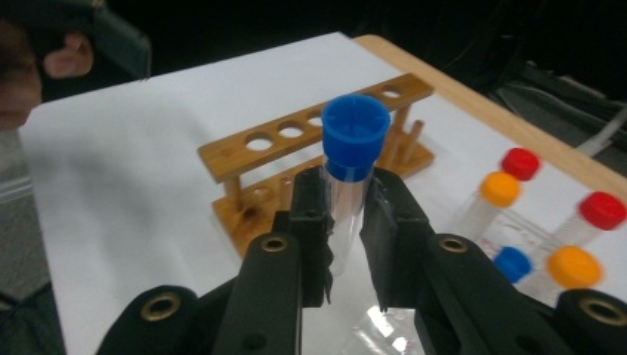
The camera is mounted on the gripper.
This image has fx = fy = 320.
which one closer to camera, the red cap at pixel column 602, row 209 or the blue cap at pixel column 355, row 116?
The blue cap.
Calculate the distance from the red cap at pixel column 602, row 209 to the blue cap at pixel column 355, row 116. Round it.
19 cm.
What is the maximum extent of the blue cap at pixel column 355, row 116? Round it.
2 cm.
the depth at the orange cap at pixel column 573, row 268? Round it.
16 cm.
